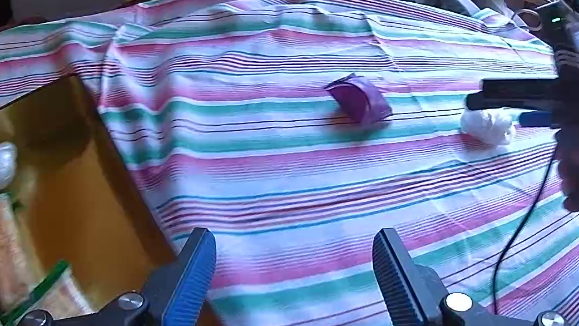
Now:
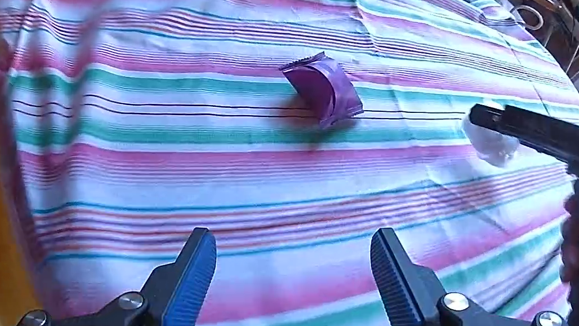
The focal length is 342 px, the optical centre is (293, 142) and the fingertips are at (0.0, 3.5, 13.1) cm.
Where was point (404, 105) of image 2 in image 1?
[425, 106]
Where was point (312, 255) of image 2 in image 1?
[372, 221]
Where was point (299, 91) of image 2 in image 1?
[341, 104]
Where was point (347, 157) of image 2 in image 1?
[387, 149]
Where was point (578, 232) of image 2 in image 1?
[569, 160]
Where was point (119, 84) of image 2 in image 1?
[198, 111]
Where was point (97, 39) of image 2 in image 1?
[172, 79]
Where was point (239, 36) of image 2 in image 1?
[286, 69]
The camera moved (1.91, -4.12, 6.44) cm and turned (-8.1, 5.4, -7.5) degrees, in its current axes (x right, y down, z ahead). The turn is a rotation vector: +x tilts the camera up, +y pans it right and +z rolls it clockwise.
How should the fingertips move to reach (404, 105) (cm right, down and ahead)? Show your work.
Match in image 1: (425, 106)
Lens distortion: small
Without the rotation = (425, 106) rotated by (8.1, -5.4, 7.5) degrees = (398, 74)
Parallax in y = 74 - 105 = -31 px
Pixels from centre = 74 - 142 = -68 px
Depth = (focal length · move down - pixels from centre · move ahead) / parallax = (342 · (-4.12) - (-68) · 6.44) / (-31) = (-1409.04 - (-437.92)) / (-31) = -971.12 / (-31) = 31.3 cm
Right of the camera ≈ 10.6 cm
Down from the camera ≈ -3.6 cm
From the fingertips = (right, down, depth) - fingertips = (10.6, -3.6, 31.3) - (0.0, 3.5, 13.1) = (10.6, -7.1, 18.2) cm
Between the fingers? no
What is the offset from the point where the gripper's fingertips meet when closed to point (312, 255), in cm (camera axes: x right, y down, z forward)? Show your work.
Match in image 1: (372, 221)
Lens distortion: small
Without the rotation = (372, 221) rotated by (8.1, -5.4, 7.5) degrees = (330, 178)
Parallax in y = 178 - 255 = -77 px
Pixels from centre = 178 - 142 = 36 px
Depth = (focal length · move down - pixels from centre · move ahead) / parallax = (342 · (-4.12) - 36 · 6.44) / (-77) = (-1409.04 - 231.84) / (-77) = -1640.88 / (-77) = 21.3 cm
Right of the camera ≈ 1.2 cm
Down from the camera ≈ 7.3 cm
From the fingertips = (right, down, depth) - fingertips = (1.2, 7.3, 21.3) - (0.0, 3.5, 13.1) = (1.2, 3.8, 8.2) cm
Between the fingers? no
